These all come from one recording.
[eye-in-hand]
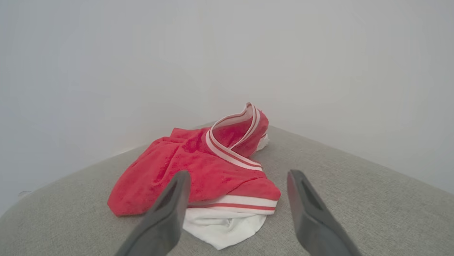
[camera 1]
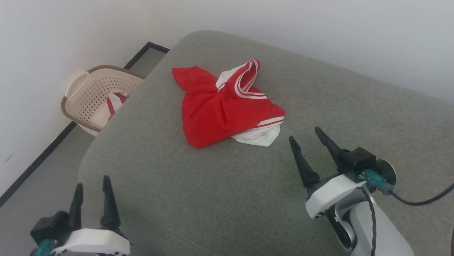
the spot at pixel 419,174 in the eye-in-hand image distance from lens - 0.43 m
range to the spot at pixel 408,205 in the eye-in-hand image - 0.26 m
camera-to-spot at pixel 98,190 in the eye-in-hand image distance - 0.34 m
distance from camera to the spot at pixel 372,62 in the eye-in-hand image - 0.43 m
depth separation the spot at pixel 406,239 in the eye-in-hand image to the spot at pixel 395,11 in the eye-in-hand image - 0.16 m
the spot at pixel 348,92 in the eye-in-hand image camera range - 0.48 m
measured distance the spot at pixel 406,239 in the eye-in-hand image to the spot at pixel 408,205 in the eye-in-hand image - 0.06 m
